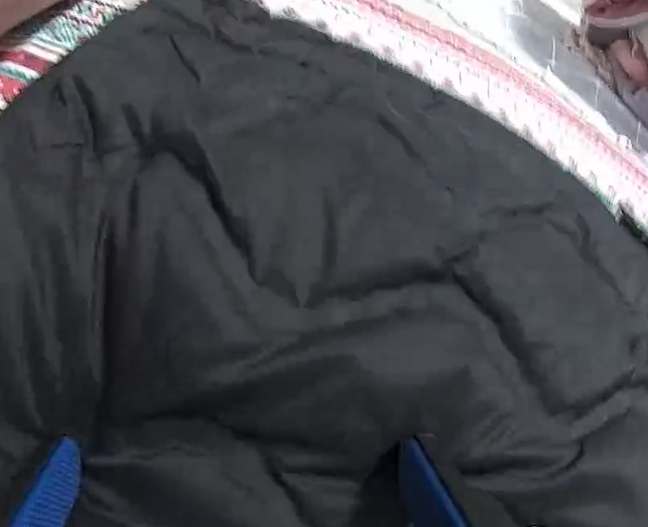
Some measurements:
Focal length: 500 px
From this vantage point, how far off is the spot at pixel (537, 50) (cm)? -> approx. 60.8 cm
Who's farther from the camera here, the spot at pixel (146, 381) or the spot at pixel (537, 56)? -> the spot at pixel (537, 56)
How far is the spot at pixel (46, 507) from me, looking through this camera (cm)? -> approx. 7.8 cm
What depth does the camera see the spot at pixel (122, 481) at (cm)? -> approx. 10.6 cm
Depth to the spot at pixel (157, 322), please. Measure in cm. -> approx. 11.5 cm
